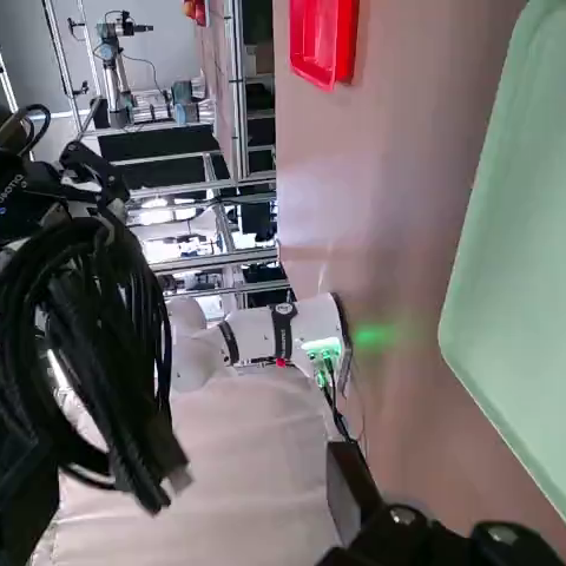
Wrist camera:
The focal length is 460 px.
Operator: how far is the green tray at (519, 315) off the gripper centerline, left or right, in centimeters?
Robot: 28.4 cm to the right.
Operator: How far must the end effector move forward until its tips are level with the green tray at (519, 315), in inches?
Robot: Approx. 10.5 in.
